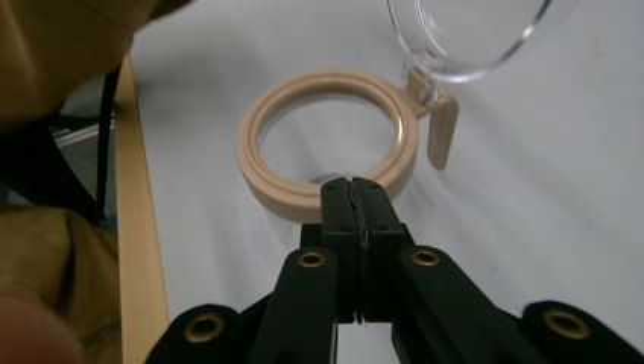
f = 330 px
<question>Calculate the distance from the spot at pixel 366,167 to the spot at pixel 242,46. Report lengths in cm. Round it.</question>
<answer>The actual distance between the spot at pixel 366,167 and the spot at pixel 242,46 is close to 19 centimetres.</answer>
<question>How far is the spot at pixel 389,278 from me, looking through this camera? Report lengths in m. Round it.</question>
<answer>Looking through the camera, the spot at pixel 389,278 is about 0.08 metres away.</answer>
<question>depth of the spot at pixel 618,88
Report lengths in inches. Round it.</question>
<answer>The camera is separated from the spot at pixel 618,88 by 10 inches.</answer>
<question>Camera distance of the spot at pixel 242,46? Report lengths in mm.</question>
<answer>The camera is separated from the spot at pixel 242,46 by 332 millimetres.</answer>
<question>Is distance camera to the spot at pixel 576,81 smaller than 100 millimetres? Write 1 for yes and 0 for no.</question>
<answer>0</answer>
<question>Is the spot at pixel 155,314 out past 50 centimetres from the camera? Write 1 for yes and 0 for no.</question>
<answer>0</answer>
